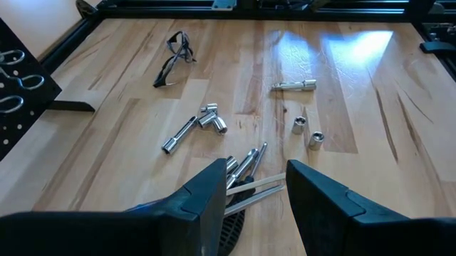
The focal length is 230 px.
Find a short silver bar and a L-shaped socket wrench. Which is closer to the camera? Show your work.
Short silver bar: pixel (293, 85), depth ~ 38.0 cm
L-shaped socket wrench: pixel (189, 128), depth ~ 33.3 cm
Depths: 33.3 < 38.0
Closer: L-shaped socket wrench
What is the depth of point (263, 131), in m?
0.33
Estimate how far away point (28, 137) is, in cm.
34.5
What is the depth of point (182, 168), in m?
0.30
